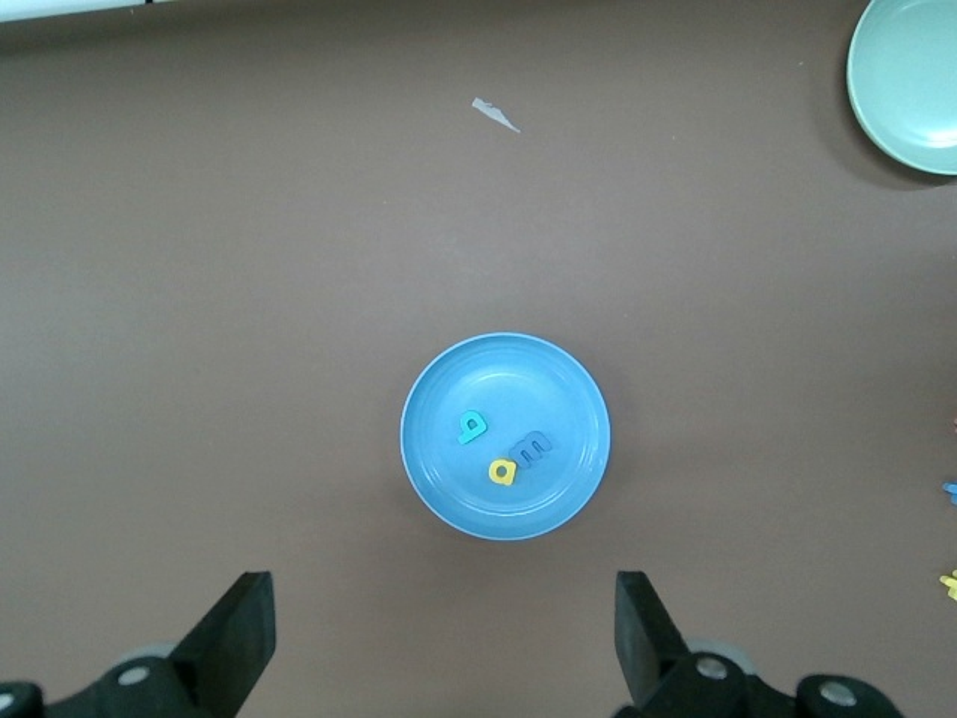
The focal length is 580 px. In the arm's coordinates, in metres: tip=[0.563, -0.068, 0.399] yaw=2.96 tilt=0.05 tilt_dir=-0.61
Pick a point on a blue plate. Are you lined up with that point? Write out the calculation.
Blue plate: at (527, 388)
Where the gripper would land: (493, 402)
Gap right in the picture ≈ 0.033 m
Gap up in the picture ≈ 0.013 m
Picture right, in the arm's axes = (cos(yaw), sin(yaw)) = (cos(2.96), sin(2.96)) = (-0.984, 0.181)
Picture up, in the arm's axes = (-sin(yaw), cos(yaw)) = (-0.181, -0.984)
Move = gap right × picture right + gap up × picture up = 0.033 × (-0.984, 0.181) + 0.013 × (-0.181, -0.984) = (-0.035, -0.007) m
Goal = tip + move = (0.563, -0.068) + (-0.035, -0.007) = (0.528, -0.075) m
Distance to move = √((-0.035)² + (-0.007)²) = 0.036 m
Lined up (within 0.02 m)? 0.036 ≥ 0.02, so no
